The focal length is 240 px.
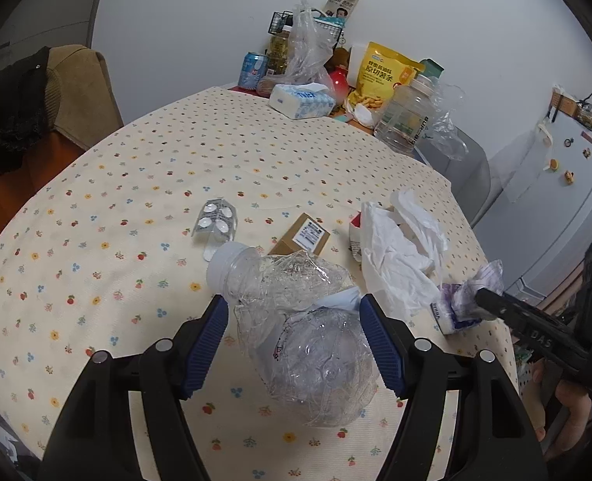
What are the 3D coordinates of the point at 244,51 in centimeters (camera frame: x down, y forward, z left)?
(-82.7, 78.8, 22.3)

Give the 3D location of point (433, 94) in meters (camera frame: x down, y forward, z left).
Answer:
(-0.418, 0.513, -0.398)

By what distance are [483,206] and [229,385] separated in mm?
1535

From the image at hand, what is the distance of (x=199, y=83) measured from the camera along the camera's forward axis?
0.90 meters

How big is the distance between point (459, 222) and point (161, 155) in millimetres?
544

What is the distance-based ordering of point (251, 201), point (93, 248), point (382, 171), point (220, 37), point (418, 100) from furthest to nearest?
1. point (220, 37)
2. point (418, 100)
3. point (382, 171)
4. point (251, 201)
5. point (93, 248)

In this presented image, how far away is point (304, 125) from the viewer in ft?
1.54

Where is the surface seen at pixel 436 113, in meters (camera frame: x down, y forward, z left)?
(-0.356, 0.522, -0.400)

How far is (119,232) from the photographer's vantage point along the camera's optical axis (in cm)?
16.9

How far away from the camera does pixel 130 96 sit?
0.93 meters

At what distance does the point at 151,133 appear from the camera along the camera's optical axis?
28.7 cm

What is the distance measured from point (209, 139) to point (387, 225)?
0.27 metres

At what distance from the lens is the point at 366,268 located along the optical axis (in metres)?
0.20

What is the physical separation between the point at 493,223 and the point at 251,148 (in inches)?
54.34

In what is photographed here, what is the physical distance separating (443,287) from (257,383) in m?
0.21

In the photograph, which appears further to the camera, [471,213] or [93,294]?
[471,213]

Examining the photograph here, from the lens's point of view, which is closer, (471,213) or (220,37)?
(220,37)

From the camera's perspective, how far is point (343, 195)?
1.032 feet

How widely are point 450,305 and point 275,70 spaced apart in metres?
0.78

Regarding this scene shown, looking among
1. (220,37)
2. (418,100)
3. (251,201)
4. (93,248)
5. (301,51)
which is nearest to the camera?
(93,248)

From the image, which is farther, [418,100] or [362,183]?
[418,100]

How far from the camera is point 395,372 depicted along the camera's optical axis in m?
0.06

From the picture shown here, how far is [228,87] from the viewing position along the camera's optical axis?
1.854 ft
